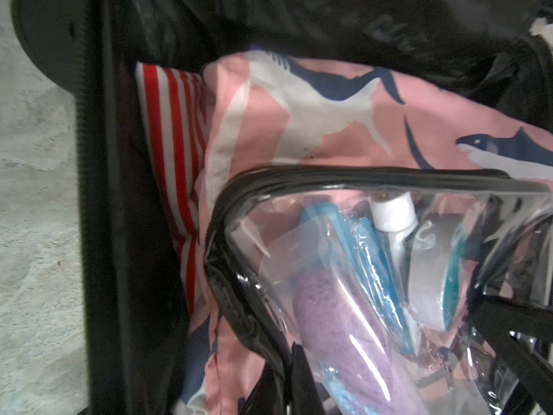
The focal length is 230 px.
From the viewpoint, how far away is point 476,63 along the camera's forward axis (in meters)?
0.221

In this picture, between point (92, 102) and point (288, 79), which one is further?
point (288, 79)

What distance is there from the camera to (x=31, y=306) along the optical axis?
14.6 cm

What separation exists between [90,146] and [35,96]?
0.425ft

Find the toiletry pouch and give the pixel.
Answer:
(356, 273)

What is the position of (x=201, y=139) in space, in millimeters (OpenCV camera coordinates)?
(-37, -31, 118)

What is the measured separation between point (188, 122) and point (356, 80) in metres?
0.089

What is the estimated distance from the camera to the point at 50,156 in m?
0.152

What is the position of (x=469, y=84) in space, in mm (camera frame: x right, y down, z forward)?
(197, -116, 236)

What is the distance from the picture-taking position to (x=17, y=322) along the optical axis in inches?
5.65

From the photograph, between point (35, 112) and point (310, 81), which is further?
point (35, 112)

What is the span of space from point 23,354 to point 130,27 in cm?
18.7

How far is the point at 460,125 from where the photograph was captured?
0.158m

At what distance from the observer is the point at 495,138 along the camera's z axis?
6.61 inches

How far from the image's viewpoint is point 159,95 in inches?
4.03

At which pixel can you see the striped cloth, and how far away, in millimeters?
[170,144], 109 millimeters

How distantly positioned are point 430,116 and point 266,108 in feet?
0.372

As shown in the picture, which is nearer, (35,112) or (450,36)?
(35,112)

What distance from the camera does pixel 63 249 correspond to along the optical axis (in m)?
0.154
